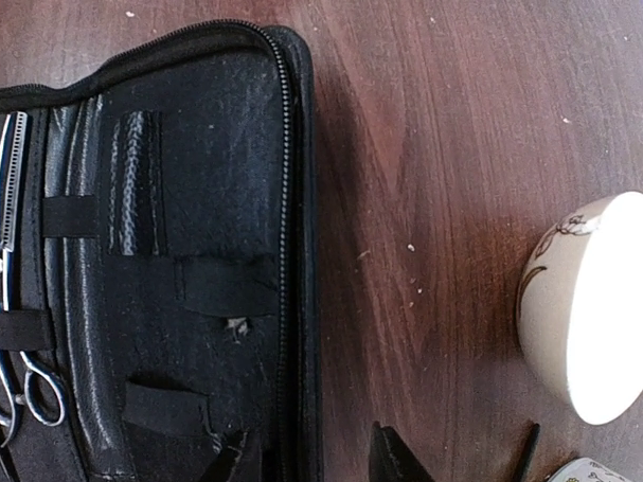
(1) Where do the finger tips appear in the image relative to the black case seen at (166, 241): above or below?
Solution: Below
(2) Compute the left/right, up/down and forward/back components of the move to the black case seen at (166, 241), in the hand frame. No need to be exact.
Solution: Left by 0.05 m, then up by 0.04 m, then forward by 0.05 m
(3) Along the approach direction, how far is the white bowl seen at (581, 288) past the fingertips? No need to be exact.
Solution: 0.04 m
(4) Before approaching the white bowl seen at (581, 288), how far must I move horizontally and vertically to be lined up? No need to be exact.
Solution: Right by 0.11 m, then up by 0.03 m
